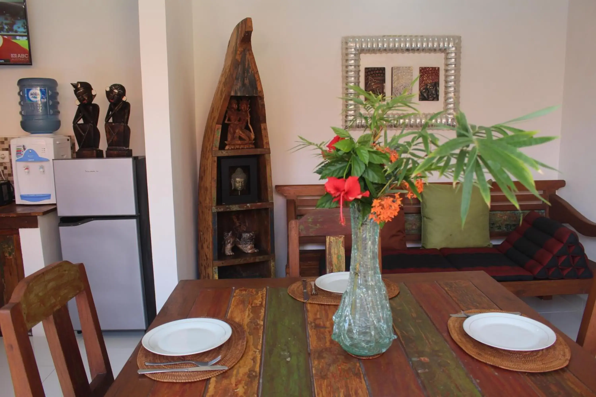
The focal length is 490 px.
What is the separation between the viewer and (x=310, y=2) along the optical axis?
3412mm

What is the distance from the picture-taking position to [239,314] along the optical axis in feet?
5.24

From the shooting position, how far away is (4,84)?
3.39 meters

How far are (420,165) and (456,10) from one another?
9.69ft

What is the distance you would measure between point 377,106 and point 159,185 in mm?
1805

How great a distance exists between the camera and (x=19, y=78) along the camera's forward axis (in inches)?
134

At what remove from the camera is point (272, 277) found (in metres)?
3.30

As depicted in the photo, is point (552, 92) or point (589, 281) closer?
point (589, 281)

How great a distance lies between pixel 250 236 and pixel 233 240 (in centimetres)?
11

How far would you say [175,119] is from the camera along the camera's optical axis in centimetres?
280

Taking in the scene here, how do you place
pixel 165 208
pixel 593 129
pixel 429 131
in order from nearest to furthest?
pixel 429 131, pixel 165 208, pixel 593 129

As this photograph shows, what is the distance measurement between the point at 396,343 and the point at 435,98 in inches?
99.4

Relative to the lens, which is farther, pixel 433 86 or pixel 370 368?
pixel 433 86

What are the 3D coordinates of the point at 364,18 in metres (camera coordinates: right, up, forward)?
(0.47, 1.26, 3.44)

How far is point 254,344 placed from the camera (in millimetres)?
1380

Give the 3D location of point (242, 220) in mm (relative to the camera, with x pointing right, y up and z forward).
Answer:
(-400, -160, 3512)

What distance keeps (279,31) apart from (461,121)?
2.75 metres

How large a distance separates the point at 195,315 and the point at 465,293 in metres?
0.94

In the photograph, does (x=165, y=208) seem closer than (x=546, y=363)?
No

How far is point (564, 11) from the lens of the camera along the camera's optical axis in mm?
3502

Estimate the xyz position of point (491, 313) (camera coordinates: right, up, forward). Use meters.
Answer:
(0.58, -0.35, 1.48)

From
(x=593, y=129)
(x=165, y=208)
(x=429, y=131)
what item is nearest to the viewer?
(x=429, y=131)

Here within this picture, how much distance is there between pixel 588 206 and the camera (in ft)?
11.0
